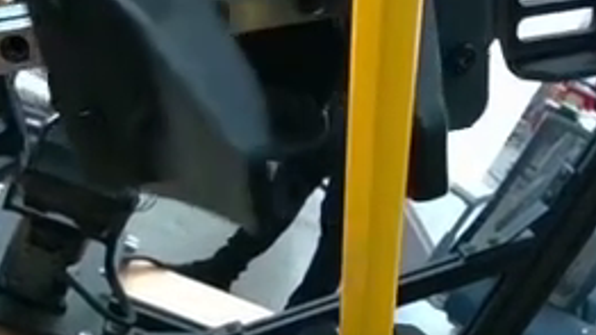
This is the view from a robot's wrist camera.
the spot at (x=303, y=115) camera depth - 15.2 cm.
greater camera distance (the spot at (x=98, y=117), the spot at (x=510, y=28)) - The spot at (x=510, y=28).
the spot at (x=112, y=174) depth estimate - 16.1 cm.
